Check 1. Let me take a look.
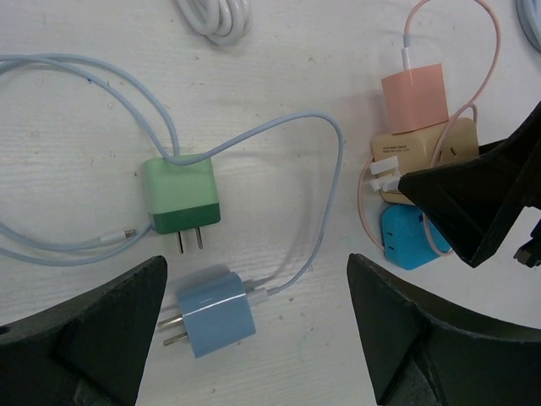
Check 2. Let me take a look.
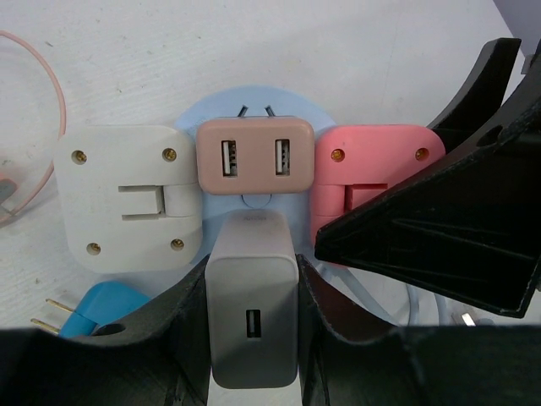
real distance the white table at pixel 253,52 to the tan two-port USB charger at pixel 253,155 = 211mm
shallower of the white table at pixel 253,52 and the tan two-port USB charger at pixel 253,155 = the tan two-port USB charger
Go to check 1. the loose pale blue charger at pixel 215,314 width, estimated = 42mm
